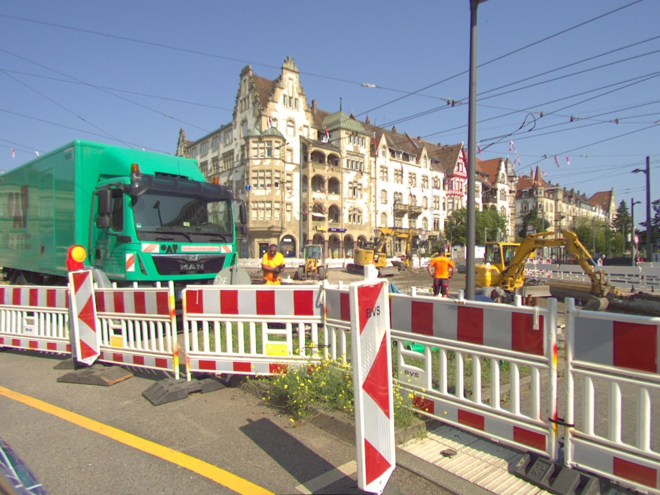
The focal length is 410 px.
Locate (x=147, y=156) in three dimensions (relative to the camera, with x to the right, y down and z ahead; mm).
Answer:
(-3381, -1637, 7595)

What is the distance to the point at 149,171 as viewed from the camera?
7138mm

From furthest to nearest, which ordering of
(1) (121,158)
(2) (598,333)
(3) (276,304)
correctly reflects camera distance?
(2) (598,333) → (3) (276,304) → (1) (121,158)

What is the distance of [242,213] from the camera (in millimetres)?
8465

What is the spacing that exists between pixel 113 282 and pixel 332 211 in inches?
1926

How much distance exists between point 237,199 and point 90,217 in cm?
269

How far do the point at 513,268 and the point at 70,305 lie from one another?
1562cm

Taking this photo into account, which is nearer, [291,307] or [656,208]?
[291,307]

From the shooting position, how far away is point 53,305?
5924 millimetres

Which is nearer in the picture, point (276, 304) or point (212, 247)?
point (212, 247)

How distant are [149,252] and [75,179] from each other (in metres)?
2.28

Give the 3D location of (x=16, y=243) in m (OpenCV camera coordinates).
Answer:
(-7.88, -0.08, 10.27)

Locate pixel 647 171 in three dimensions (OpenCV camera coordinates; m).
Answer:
(24.73, -5.74, 32.27)

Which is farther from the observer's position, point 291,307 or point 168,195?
point 291,307

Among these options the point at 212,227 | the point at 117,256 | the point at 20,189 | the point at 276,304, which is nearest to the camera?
the point at 212,227

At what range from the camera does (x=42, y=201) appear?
8.73 m

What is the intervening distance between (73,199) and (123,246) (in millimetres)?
2002

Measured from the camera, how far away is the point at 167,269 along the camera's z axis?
4.44 metres

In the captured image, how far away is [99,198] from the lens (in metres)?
7.33

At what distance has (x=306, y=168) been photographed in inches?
2006

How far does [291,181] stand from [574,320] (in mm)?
41537

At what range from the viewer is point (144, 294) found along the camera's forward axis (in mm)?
4679

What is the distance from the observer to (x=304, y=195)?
5130 cm
